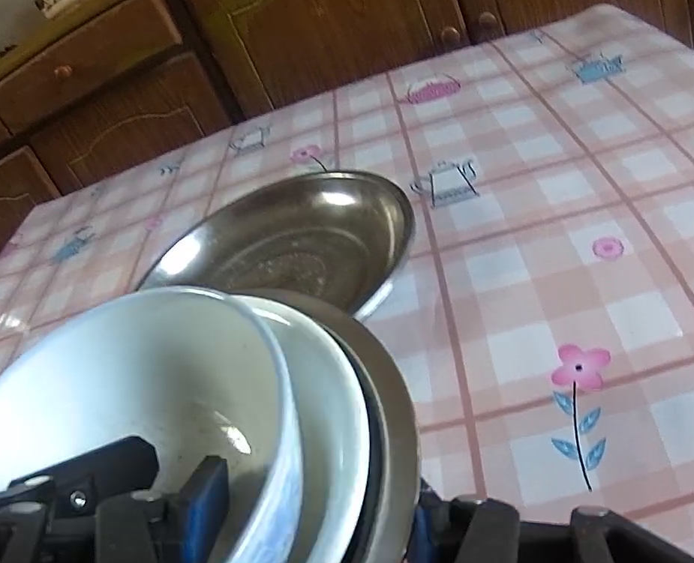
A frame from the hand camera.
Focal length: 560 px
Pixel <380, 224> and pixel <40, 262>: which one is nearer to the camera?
Pixel <380, 224>.
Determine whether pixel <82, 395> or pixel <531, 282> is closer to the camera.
Pixel <82, 395>.
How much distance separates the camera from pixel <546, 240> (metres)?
0.328 meters.
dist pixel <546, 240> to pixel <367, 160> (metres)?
0.210 meters.
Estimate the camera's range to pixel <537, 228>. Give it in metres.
0.340 meters.
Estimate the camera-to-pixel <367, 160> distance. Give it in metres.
0.492 meters.
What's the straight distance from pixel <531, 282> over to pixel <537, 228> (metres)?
0.052 meters.
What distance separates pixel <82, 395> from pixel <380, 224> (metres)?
0.239 meters.
